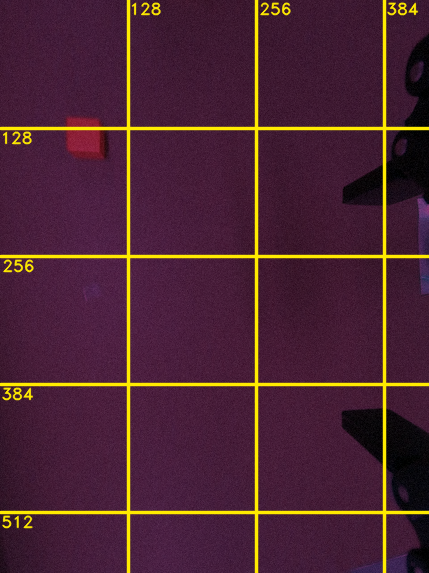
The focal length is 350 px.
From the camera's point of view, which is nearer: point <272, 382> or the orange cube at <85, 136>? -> The orange cube at <85, 136>.
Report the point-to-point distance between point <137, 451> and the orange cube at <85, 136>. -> Around 55.1 cm.
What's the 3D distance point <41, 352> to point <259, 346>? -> Around 38.8 cm.
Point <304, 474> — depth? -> Around 71.0 cm.
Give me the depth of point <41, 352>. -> Around 59.0 cm.
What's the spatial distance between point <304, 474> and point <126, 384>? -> Around 41.2 cm.
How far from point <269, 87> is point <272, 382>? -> Around 54.6 cm.
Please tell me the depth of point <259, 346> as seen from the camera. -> Around 66.2 cm.
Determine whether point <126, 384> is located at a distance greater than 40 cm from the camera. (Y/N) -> Y.
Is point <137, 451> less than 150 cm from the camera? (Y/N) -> Y.
